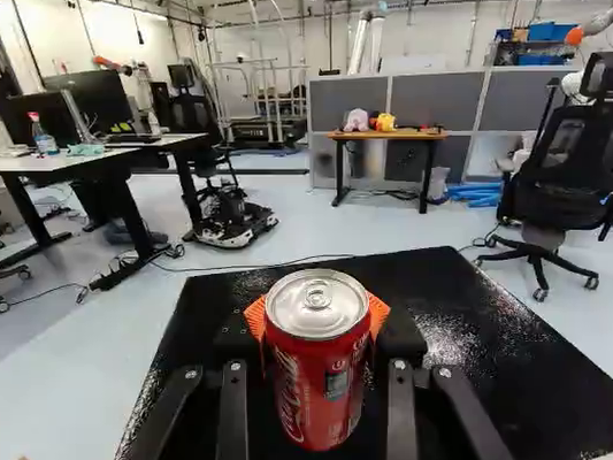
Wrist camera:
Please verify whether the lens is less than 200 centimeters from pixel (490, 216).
No
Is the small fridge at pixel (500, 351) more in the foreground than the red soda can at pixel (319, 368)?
No
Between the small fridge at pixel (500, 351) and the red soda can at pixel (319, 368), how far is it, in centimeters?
Roughly 26.7 centimeters
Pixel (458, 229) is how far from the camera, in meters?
Roughly 2.311 meters
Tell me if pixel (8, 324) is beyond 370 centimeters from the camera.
No
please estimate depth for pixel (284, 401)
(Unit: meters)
Roughly 0.153 meters
